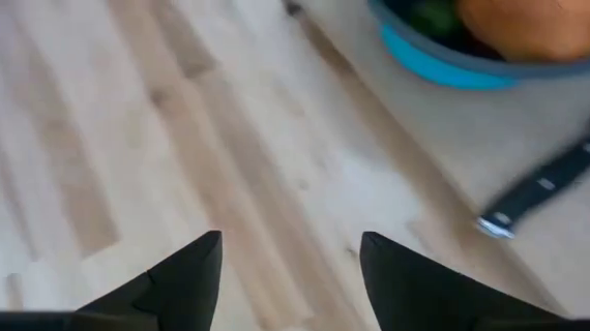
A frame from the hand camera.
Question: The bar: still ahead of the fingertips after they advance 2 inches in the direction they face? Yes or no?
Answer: Yes.

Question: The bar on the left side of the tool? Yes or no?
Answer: No.

